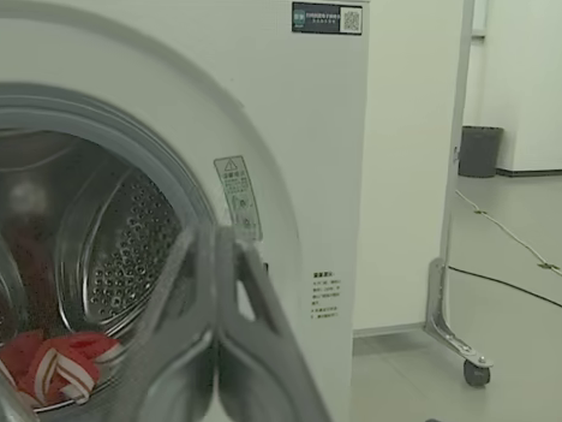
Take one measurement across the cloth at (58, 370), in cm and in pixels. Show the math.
Actual size: about 6.3 cm
Opposite edges: (58, 337), (58, 402)
Size in pixels = 402 - 337 = 65 px
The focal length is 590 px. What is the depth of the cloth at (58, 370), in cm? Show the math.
Distance = focal length * actual size / size in pixels = 590 * 6.3 / 65 = 57.2 cm
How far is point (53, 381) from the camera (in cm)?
57.1
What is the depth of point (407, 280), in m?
1.312
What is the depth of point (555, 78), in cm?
321.6
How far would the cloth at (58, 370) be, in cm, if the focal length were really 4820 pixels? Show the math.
Distance = focal length * actual size / size in pixels = 4820 * 6.3 / 65 = 467.2 cm
